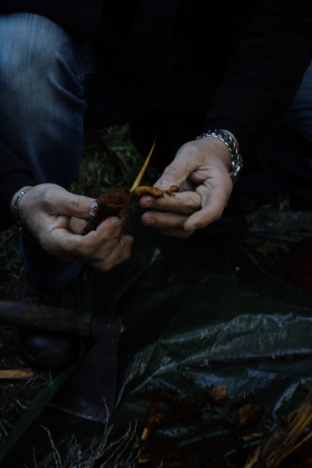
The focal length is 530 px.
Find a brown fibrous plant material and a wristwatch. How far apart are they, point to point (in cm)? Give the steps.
Brown fibrous plant material: at (118, 206), depth ≈ 60.4 cm
Wristwatch: at (231, 149), depth ≈ 71.1 cm
Difference in the image plane ≈ 16.4 cm
Depth difference = 71.1 - 60.4 = 10.7 cm
Distance = √(difference in the image plane² + depth difference²) = √(16.4² + 10.7²) = 19.6 cm
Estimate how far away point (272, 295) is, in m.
0.819
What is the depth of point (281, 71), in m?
0.766
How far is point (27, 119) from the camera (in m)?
0.718
